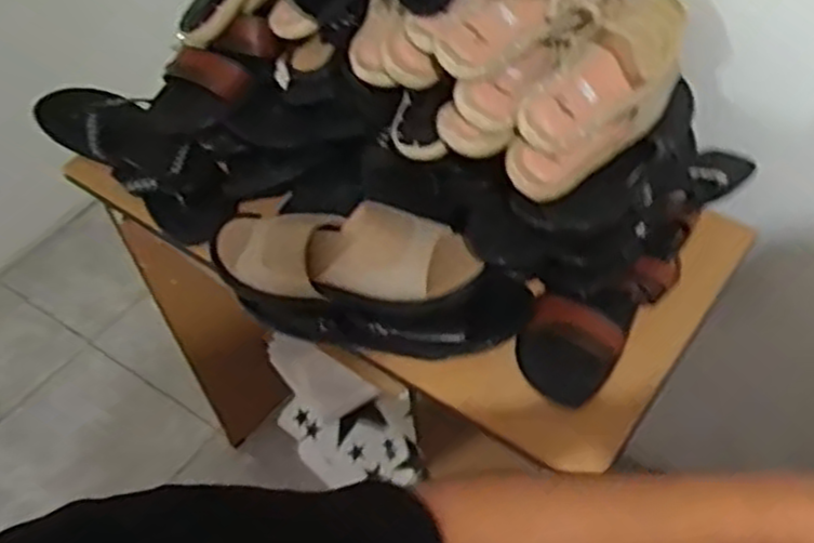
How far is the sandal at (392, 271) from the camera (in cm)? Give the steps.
Edges: (210, 251), (533, 302)
Real span ≈ 34.7 cm
Span in pixels = √((533 - 210)² + (302 - 251)²) = 327 px
Focal length ≈ 800 px
Distance from the camera = focal length × real span / span in pixels = 800 × 34.7 / 327 = 84.9 cm
